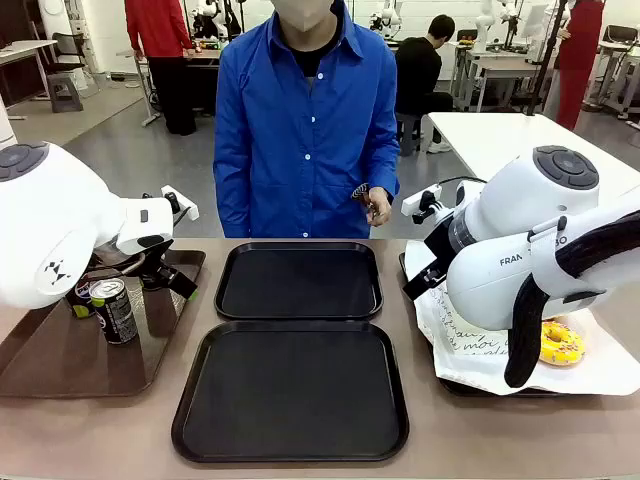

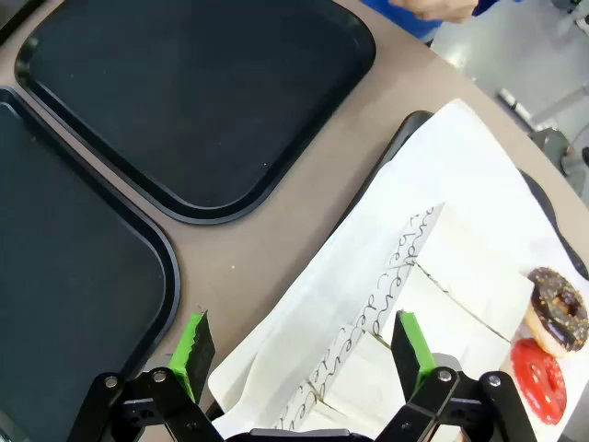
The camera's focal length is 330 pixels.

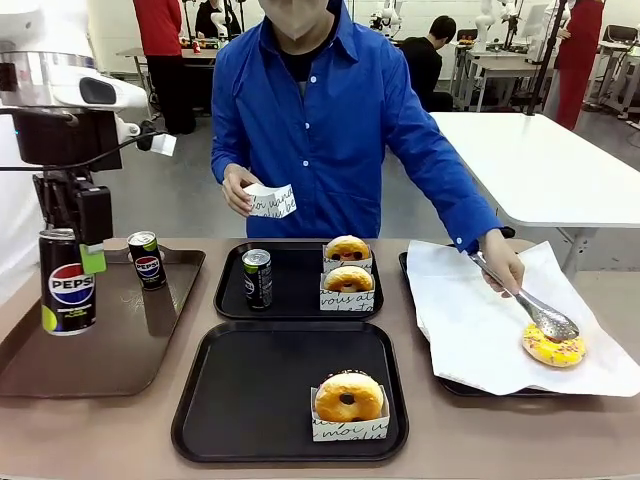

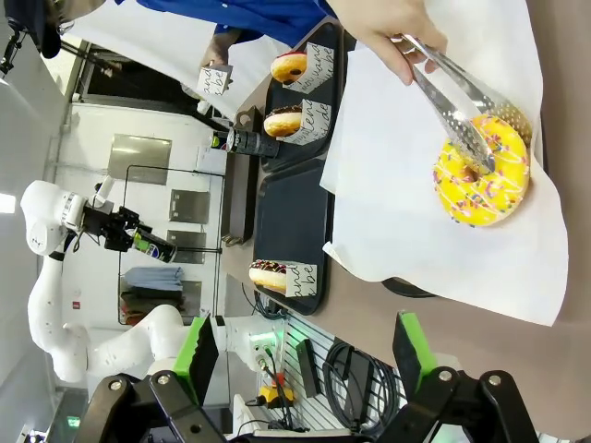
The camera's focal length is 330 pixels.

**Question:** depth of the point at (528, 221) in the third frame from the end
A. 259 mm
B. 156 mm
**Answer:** A

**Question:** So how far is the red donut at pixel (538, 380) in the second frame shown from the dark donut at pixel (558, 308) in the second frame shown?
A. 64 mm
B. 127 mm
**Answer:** A

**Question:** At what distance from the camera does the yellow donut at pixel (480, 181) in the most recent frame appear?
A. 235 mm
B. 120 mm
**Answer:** A

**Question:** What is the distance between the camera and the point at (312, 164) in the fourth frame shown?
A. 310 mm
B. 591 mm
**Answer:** B

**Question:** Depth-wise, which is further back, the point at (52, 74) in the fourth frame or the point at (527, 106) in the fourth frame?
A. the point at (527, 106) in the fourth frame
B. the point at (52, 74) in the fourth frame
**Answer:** B

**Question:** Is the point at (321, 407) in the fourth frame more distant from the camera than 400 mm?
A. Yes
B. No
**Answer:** A

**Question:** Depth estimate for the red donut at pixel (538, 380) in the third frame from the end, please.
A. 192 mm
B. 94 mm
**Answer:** A

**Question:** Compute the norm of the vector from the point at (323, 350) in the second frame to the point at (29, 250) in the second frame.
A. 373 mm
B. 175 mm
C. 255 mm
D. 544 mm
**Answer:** C

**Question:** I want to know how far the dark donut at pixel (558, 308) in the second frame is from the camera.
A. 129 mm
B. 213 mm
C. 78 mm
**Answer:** B

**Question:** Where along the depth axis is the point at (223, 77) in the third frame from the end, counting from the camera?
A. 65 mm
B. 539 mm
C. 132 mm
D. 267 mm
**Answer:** D

